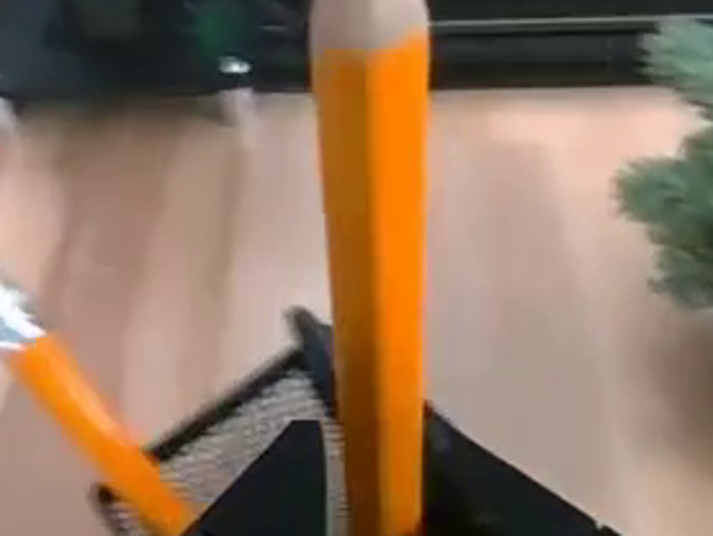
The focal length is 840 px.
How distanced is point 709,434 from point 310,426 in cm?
18.6

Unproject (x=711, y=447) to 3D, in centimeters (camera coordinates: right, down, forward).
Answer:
(10.3, 5.2, 24.8)

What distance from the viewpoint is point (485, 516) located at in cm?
7.7

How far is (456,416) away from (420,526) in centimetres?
16.5

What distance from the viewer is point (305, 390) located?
0.465 ft

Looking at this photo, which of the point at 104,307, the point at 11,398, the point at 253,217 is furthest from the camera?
the point at 253,217

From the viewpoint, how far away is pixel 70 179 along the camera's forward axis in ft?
1.090

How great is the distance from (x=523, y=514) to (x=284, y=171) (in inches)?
10.51

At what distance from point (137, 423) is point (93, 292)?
60 millimetres

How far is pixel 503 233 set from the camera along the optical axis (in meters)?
0.308

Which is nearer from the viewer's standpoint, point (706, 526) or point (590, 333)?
point (706, 526)

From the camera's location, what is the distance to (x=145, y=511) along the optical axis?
0.401 feet

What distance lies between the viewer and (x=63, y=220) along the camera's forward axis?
31.6 cm

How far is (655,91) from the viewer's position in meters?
0.362

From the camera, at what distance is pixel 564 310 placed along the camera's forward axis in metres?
0.284

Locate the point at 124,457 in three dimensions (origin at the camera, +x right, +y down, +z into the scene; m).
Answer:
(-0.034, 0.028, 0.120)

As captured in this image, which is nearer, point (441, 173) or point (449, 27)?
point (441, 173)
